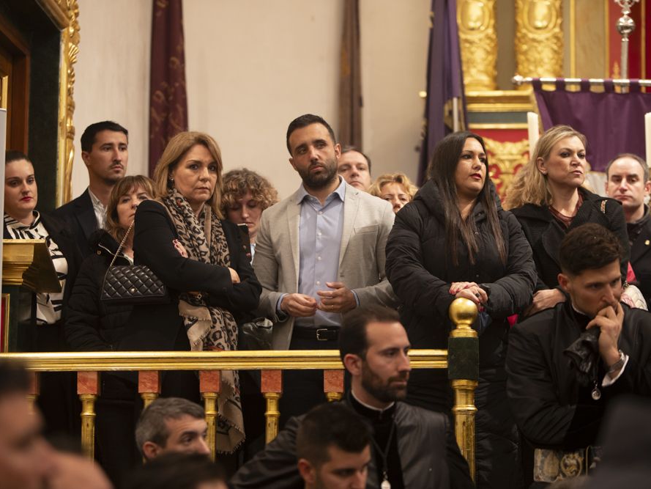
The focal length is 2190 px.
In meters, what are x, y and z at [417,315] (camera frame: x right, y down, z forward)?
(0.39, 0.30, 9.29)

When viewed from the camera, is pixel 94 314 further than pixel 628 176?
No

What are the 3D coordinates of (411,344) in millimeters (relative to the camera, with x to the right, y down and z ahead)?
(367, 423, 9291)

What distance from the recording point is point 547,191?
34.1 ft

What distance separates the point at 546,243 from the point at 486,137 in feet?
27.6

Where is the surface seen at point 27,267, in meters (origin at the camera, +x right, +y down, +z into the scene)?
(-1.18, 0.09, 8.66)

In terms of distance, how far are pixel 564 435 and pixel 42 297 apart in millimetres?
3264

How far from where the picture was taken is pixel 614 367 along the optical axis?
25.4ft

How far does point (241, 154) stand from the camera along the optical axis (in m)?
19.3

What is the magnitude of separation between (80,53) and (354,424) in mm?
8524

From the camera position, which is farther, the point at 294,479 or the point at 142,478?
the point at 294,479

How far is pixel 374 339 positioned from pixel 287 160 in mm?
11639

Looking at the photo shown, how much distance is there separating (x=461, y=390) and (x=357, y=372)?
62 centimetres

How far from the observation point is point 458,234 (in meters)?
9.42

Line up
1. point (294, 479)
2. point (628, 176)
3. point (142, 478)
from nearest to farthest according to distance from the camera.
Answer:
point (142, 478), point (294, 479), point (628, 176)

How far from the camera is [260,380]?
30.4ft

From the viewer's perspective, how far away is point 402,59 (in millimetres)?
19777

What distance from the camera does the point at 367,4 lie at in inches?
782

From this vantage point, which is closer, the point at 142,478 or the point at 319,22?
the point at 142,478

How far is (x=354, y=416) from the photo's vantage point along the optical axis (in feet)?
23.0

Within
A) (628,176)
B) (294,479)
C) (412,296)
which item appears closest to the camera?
(294,479)

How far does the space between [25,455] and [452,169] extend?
6.55m

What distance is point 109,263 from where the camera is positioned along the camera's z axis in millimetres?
10147
